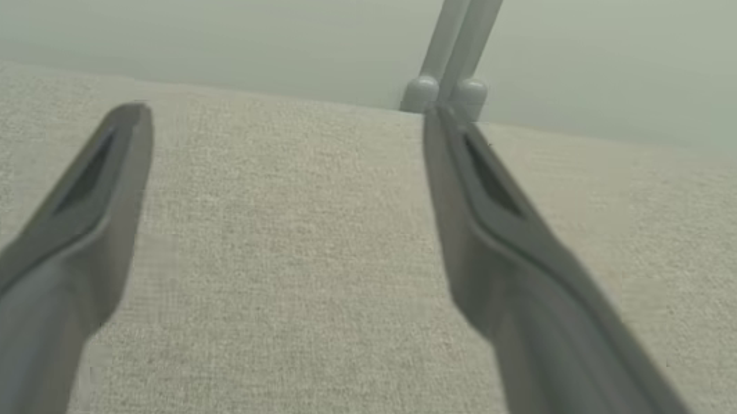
### Between the point at <402, 197> and the point at <214, 359>, which is further from where the shot was taken? Answer in JSON.
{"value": "point at <402, 197>"}

### how far away is the point at <273, 367> from the camera in this shot
Answer in mm. Answer in JSON.
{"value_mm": 279}

### depth of the point at <331, 165>
Answer in mm. Answer in JSON.
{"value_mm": 391}

### Of the point at <578, 292> and the point at <147, 261>, which has the smaller depth? Answer in JSON.
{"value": "point at <578, 292>"}

### Between the point at <214, 359> and the point at <147, 261>, what's the distance in mm? Answer in JSON.
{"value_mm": 56}

